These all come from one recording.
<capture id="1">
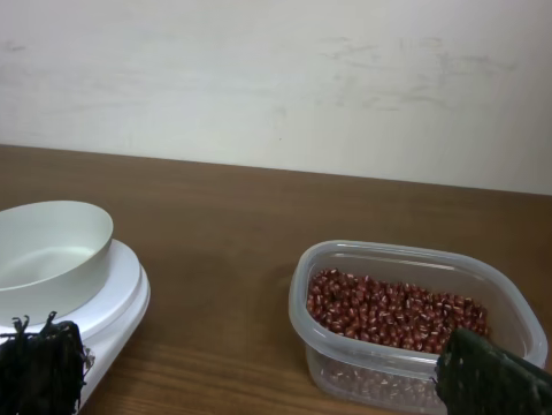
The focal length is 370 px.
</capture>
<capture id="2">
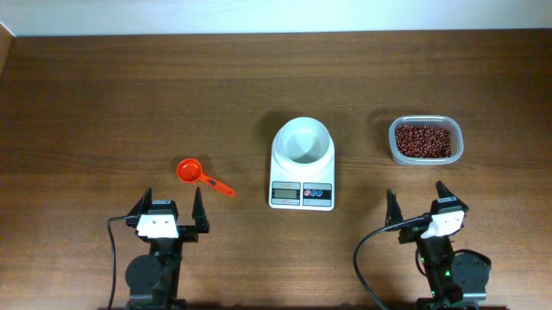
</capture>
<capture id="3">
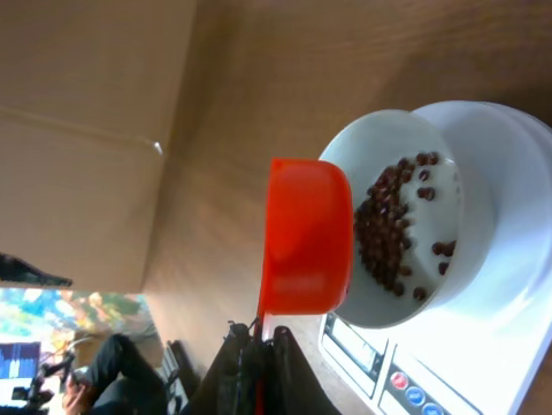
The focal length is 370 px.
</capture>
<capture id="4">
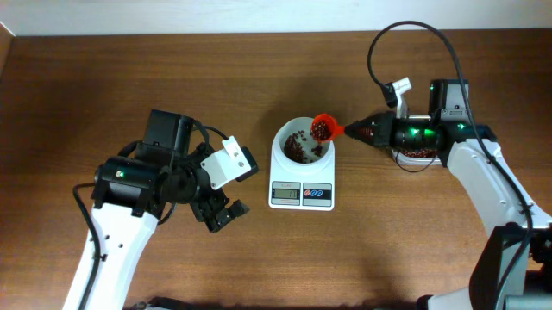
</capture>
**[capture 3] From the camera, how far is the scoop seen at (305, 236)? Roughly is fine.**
The scoop seen at (305, 236) sits about 4 inches away.

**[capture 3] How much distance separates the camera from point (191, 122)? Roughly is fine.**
Around 32 inches.

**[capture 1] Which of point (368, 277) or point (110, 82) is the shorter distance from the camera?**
Point (368, 277) is nearer.

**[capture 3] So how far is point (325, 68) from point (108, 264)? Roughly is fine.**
Close to 31 inches.

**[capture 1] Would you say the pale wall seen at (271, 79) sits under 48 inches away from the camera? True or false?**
true

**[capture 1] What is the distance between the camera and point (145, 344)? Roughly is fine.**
I'd say 12 inches.

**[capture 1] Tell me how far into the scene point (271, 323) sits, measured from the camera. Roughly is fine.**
Maybe 13 inches.

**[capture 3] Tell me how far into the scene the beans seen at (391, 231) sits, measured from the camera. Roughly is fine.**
10 inches.

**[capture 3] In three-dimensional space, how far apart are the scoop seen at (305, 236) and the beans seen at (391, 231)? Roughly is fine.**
It's about 6 inches.

